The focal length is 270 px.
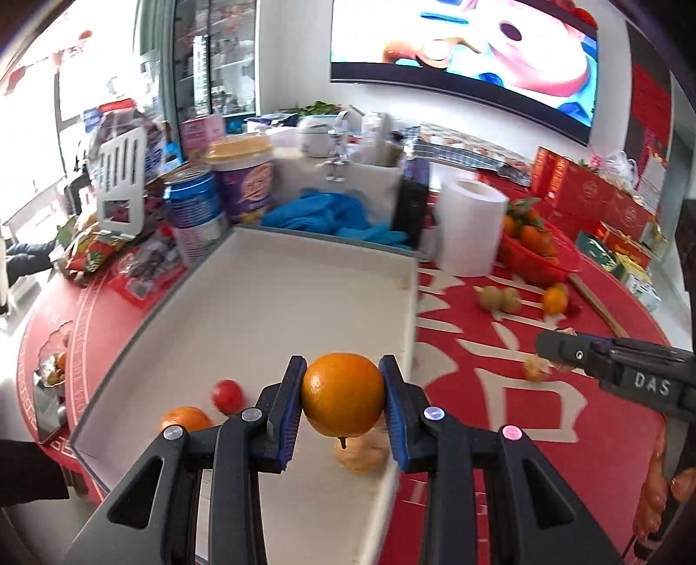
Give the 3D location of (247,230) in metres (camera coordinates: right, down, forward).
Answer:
(-0.109, -0.076, 0.289)

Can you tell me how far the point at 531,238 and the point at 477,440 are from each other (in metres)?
0.305

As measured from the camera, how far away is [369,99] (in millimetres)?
1491

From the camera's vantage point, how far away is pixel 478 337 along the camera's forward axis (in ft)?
0.741

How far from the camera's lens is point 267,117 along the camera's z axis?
1.413 m

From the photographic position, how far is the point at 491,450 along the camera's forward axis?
0.199 feet

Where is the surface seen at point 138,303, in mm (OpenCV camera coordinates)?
(-225, 8, 235)

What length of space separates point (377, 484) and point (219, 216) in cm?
28.1

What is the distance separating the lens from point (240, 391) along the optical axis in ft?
0.536

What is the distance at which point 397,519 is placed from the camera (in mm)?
117

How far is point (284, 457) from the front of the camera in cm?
6.5

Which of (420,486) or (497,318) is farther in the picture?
(497,318)

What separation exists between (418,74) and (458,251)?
169.1cm

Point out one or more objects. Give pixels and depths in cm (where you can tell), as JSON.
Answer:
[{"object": "white paper roll", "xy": [472, 226], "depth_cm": 24.9}, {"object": "blue can", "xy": [196, 209], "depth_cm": 23.1}, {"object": "purple tub", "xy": [248, 183], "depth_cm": 26.1}, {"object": "orange", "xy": [342, 394], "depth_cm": 9.0}, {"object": "red tablecloth", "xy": [500, 370], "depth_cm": 19.8}, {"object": "wall screen", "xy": [470, 52]}]

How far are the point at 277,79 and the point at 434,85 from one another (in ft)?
3.780

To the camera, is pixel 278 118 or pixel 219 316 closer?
pixel 219 316

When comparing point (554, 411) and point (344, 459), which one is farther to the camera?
point (554, 411)

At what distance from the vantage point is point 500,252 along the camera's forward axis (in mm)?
302
